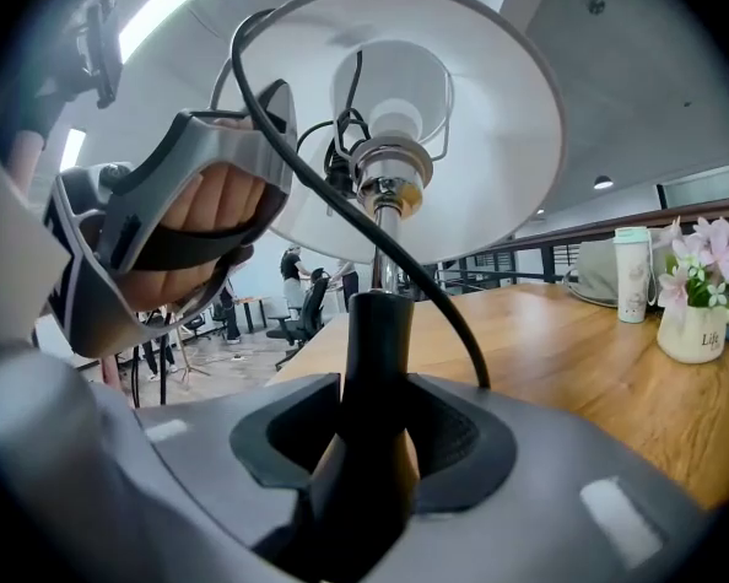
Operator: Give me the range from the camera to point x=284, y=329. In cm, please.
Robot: Approx. 174.5 cm
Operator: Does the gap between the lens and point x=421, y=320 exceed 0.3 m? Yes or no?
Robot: Yes
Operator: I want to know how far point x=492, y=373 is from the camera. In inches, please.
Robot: Approx. 8.7 in
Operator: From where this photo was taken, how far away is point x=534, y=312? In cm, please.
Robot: Approx. 37.4 cm
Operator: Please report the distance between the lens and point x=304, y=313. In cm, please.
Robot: Approx. 184.2 cm
